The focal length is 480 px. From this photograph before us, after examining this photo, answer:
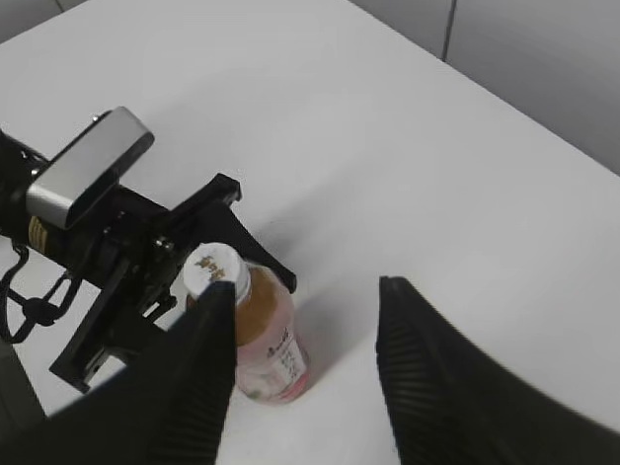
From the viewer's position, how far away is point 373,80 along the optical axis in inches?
23.41

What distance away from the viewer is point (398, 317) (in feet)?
0.326

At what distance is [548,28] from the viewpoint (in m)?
0.519

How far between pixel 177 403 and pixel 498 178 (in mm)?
488

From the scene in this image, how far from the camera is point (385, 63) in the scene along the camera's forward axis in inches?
23.90

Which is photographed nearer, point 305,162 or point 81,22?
point 305,162

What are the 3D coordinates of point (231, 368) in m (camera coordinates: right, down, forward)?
(-0.018, 0.032, 0.116)

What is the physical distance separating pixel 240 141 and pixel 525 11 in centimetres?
35.0

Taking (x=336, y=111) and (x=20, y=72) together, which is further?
(x=20, y=72)

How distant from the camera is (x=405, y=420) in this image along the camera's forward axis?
0.098 metres

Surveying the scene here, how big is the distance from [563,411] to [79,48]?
77.5cm

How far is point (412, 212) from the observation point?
0.494 meters

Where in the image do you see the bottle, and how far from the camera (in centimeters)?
(275, 341), 28.9 centimeters

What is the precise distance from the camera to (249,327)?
0.883ft

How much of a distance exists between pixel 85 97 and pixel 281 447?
1.649 feet

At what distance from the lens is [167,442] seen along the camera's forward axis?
0.225ft

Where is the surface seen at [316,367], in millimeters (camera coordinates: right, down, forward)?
(6, 118, 428)

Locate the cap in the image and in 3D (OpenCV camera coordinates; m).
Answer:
[209,269], at (-0.051, 0.019, 0.250)

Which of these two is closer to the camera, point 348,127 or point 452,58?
point 348,127
